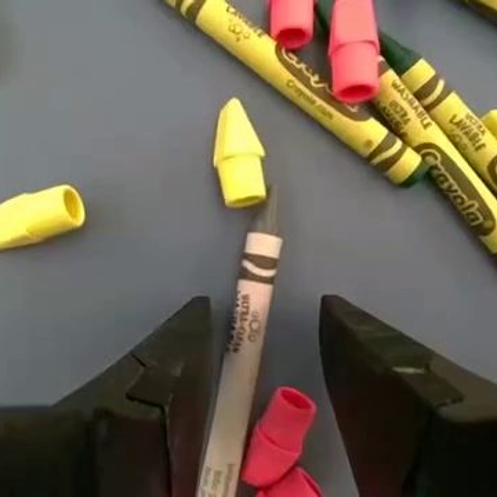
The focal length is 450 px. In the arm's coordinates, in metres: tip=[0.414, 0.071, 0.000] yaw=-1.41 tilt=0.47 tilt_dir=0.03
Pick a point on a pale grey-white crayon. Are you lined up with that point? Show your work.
Pale grey-white crayon: pixel (250, 298)
Spot straight below the gripper: (269, 325)
Offset right in the image ≈ -0.005 m
Offset up in the image ≈ 0.006 m
Image right, in the arm's axes = (cos(yaw), sin(yaw)) = (cos(-1.41), sin(-1.41)) = (0.160, -0.987)
Image up, in the arm's axes = (-sin(yaw), cos(yaw)) = (0.987, 0.160)
Move = offset right × image right + offset up × image up = -0.005 × (0.160, -0.987) + 0.006 × (0.987, 0.160) = (0.005, 0.006) m
Goal = tip + move = (0.414, 0.071) + (0.005, 0.006) = (0.419, 0.077) m
Distance to move = √(0.005² + 0.006²) = 0.008 m
Lined up (within 0.02 m)? 0.008 < 0.02, so yes
